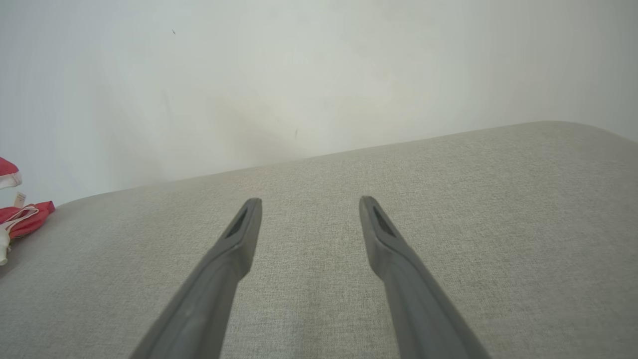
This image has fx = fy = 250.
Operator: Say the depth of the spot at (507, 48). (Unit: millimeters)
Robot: Its depth is about 437 mm.
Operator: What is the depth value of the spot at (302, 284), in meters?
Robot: Maybe 0.190 m.
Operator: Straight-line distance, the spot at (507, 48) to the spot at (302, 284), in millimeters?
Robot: 558 mm or so.
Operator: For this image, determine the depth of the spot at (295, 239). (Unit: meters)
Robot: The spot at (295, 239) sits about 0.231 m away.
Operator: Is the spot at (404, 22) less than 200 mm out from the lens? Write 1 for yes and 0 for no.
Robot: 0
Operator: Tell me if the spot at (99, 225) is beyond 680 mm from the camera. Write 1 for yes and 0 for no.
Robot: 0
